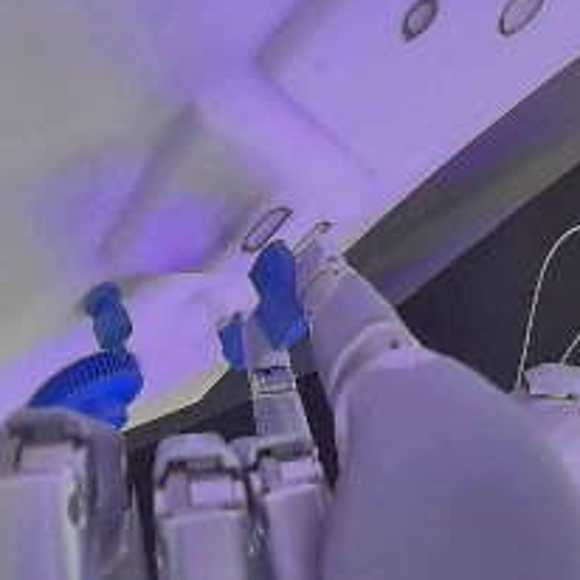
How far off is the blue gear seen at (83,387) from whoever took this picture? 154 mm
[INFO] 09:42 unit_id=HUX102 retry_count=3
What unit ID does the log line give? The log line gives the unit ID as HUX102.
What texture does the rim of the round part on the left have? Evenly spaced ridges or teeth
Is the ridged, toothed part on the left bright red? No, it's blue.
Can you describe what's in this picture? A pale robotic hand holds a small blue part near a light, purple-tinted surface with oval holes, and a blue toothed part is at the left.
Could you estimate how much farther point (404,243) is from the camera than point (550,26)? 202 mm
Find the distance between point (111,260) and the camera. 122 mm
